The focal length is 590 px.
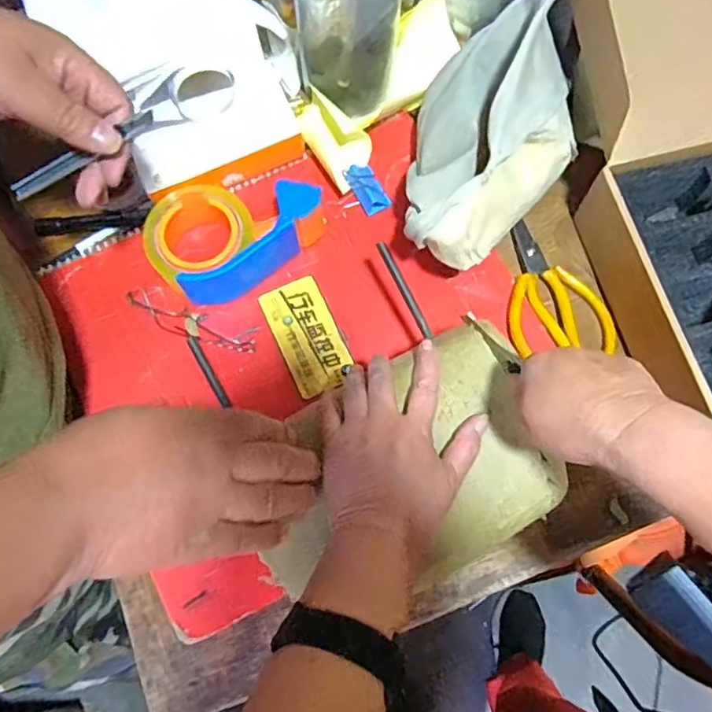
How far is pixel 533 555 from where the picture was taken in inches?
19.97

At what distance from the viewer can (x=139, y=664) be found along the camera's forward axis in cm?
49.3

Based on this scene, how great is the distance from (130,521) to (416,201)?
356 mm

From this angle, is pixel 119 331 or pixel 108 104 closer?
pixel 108 104

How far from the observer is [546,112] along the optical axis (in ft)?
1.70

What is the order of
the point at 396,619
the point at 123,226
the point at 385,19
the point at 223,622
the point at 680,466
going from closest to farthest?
the point at 680,466
the point at 396,619
the point at 223,622
the point at 385,19
the point at 123,226

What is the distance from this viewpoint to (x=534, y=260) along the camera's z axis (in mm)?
583

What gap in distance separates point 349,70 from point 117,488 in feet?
1.52

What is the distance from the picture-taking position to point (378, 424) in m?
0.41

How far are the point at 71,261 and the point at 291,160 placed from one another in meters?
0.24

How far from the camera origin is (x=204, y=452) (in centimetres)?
34.0

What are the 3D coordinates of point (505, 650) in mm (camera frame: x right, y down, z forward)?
(285, 562, 1131)

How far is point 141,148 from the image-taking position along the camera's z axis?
0.56 m

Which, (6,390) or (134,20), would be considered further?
(134,20)

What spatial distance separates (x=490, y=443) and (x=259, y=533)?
17.5 centimetres

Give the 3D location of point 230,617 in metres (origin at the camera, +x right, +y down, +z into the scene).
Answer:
(-0.107, 0.223, 0.504)

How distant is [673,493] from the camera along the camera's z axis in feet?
0.93

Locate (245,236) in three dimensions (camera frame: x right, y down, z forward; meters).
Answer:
(-0.103, -0.111, 0.554)

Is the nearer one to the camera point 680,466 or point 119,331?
point 680,466

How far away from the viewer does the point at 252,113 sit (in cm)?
57.3

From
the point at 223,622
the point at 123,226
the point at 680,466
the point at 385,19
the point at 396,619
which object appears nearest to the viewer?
the point at 680,466

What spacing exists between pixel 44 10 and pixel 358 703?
618mm

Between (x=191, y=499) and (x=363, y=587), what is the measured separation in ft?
0.36
